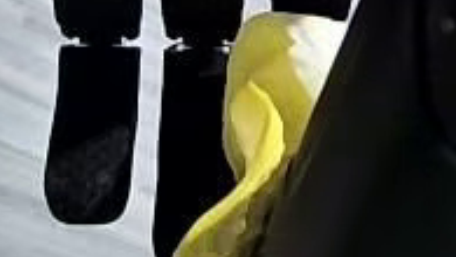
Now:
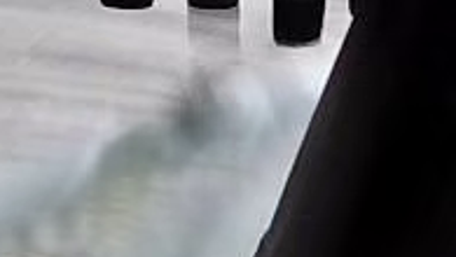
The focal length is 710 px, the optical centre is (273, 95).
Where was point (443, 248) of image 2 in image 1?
on the gripper
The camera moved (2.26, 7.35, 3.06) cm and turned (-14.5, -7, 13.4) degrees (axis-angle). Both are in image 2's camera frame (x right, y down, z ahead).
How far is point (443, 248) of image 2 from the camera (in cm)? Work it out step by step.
Match in image 1: it moves with the camera, so can't triangulate
Estimated depth: about 6.2 cm
